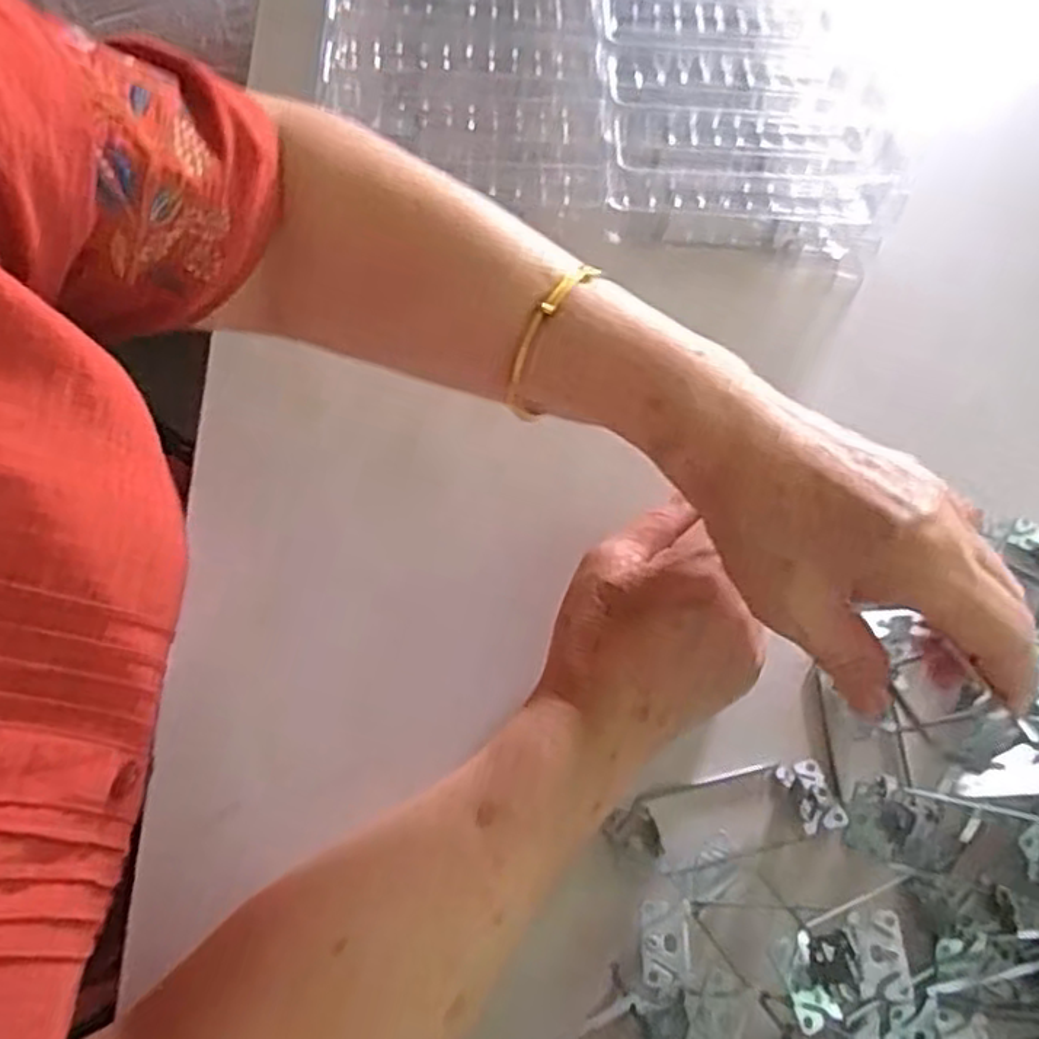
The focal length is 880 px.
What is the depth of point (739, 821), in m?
0.392
